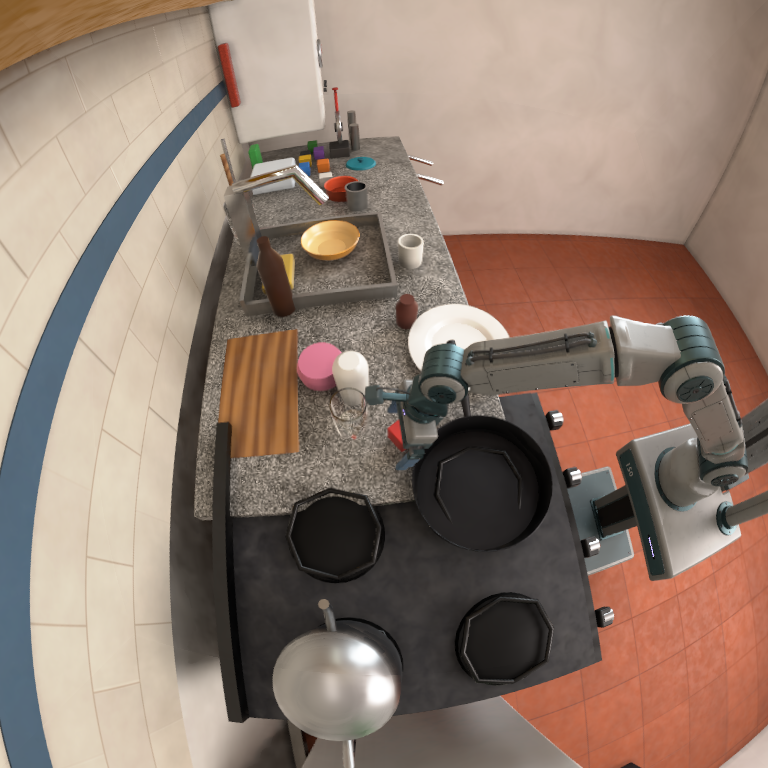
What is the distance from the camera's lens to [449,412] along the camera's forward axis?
0.81m

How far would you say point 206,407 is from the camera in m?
0.83

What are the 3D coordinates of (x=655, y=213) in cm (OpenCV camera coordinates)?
(235.3, -147.8, 236.7)

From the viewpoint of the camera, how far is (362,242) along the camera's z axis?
111.4 centimetres

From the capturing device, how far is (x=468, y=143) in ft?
6.25

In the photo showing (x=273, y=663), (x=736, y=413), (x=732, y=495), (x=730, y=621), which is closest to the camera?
(x=736, y=413)

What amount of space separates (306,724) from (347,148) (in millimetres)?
1861

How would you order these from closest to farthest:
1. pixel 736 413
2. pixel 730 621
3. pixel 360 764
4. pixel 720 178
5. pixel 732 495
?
1. pixel 736 413
2. pixel 360 764
3. pixel 730 621
4. pixel 732 495
5. pixel 720 178

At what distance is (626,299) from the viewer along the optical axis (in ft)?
7.34

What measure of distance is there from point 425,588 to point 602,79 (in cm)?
271.4

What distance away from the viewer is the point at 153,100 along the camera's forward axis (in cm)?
61.2

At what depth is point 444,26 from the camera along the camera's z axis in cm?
124.9

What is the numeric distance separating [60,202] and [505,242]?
2.67 meters

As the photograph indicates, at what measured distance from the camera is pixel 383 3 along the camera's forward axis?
112.3 cm

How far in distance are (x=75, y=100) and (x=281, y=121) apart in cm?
113.6

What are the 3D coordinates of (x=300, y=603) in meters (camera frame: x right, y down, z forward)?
(-0.163, 0.428, 0.622)

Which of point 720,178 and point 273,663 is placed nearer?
point 273,663

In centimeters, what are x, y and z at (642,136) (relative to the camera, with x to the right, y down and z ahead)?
(183.6, -175.8, 175.8)

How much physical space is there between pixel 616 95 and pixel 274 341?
255.0 centimetres

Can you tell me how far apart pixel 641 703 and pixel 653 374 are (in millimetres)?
1897

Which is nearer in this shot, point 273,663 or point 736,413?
point 736,413

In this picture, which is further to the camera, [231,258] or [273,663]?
[231,258]

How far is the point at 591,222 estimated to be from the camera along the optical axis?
8.147 feet
